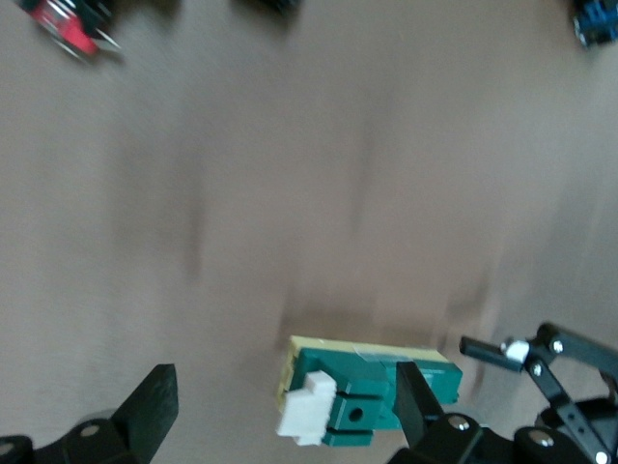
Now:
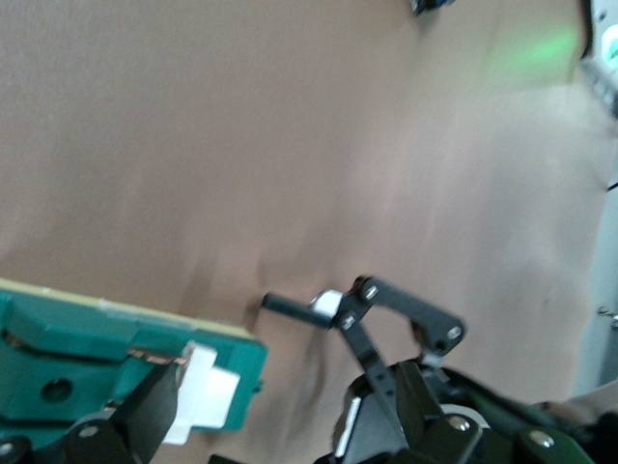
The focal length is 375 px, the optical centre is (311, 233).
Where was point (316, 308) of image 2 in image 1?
[507, 355]
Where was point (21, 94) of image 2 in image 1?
[302, 223]
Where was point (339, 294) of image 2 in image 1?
[526, 344]
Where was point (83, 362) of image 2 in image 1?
[366, 398]
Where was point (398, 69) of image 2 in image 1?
[564, 111]
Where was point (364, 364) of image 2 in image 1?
[548, 396]
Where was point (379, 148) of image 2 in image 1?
[544, 188]
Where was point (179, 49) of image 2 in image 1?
[388, 161]
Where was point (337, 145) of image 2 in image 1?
[506, 197]
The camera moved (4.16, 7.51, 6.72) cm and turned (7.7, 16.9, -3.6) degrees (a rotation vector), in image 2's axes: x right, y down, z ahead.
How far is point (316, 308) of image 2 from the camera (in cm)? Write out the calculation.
In image 1: (507, 355)
Lens distortion: small
With the camera's turn undone = (507, 355) rotated by (-7.7, -16.9, 3.6) degrees = (379, 407)
Shift in y = 407 - 308 = 99 px
Pixels from centre = 407 - 233 = 174 px
Depth = (focal length * move down - pixels from centre * move ahead) / shift = (375 * 7.51 - 174 * 6.72) / 99 = (2816.25 - 1169.28) / 99 = 1646.97 / 99 = 16.6 cm
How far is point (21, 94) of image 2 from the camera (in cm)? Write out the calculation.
In image 1: (302, 223)
Lens distortion: small
With the camera's turn undone = (302, 223) rotated by (-7.7, -16.9, 3.6) degrees = (186, 270)
Shift in y = 270 - 94 = 176 px
Pixels from centre = 270 - 233 = 37 px
Depth = (focal length * move down - pixels from centre * move ahead) / shift = (375 * 7.51 - 37 * 6.72) / 176 = (2816.25 - 248.64) / 176 = 2567.61 / 176 = 14.6 cm
